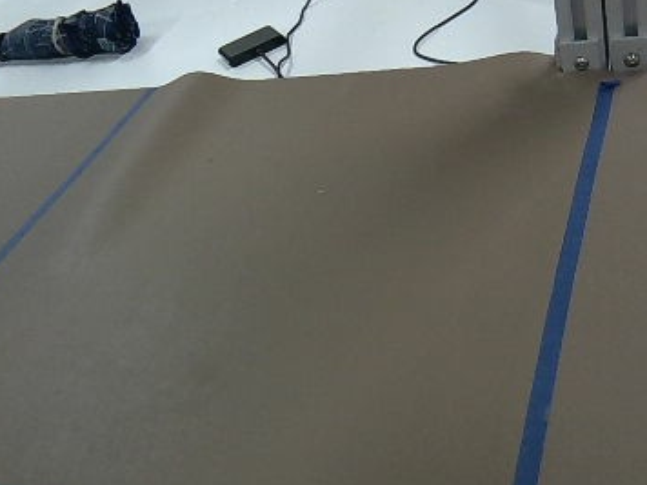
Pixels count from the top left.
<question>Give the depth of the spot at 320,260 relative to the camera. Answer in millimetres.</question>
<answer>499 mm</answer>
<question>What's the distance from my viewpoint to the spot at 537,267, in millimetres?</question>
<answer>440 mm</answer>
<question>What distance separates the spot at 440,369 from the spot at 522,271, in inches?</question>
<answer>3.0 in</answer>
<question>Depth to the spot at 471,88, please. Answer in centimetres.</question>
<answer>59.9 cm</answer>
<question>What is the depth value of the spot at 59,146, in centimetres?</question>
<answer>72.1 cm</answer>
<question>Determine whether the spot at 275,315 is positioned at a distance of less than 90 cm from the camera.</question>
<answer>yes</answer>
